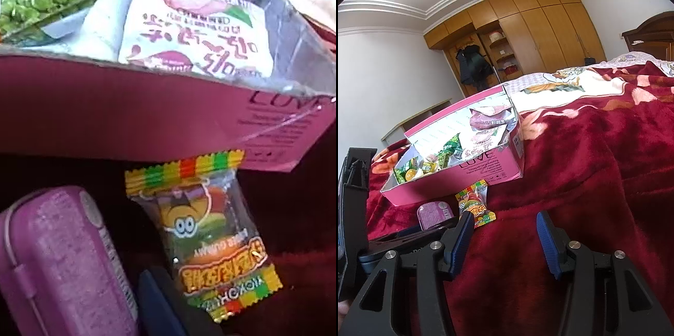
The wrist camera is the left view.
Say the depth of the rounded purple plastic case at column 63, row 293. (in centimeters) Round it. I'd say 8 cm.
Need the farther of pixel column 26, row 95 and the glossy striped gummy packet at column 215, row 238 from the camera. The glossy striped gummy packet at column 215, row 238 is further away.
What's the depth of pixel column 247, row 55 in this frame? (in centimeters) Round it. 16 cm from the camera.
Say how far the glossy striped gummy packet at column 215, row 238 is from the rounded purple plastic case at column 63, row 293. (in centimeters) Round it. They're about 6 cm apart.
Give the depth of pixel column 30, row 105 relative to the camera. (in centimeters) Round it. Roughly 10 cm.
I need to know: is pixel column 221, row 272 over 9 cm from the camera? Yes.
